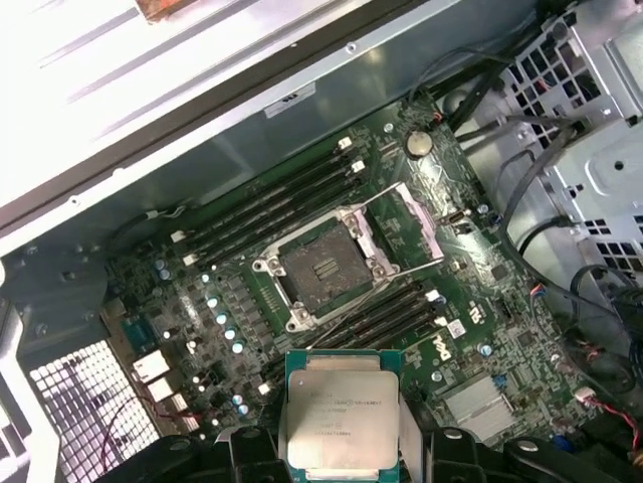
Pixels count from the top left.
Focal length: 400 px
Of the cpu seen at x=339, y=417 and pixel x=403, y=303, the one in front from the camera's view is the cpu seen at x=339, y=417.
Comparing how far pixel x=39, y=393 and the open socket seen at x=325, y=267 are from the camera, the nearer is pixel x=39, y=393.
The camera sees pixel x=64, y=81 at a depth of 34.2 centimeters.
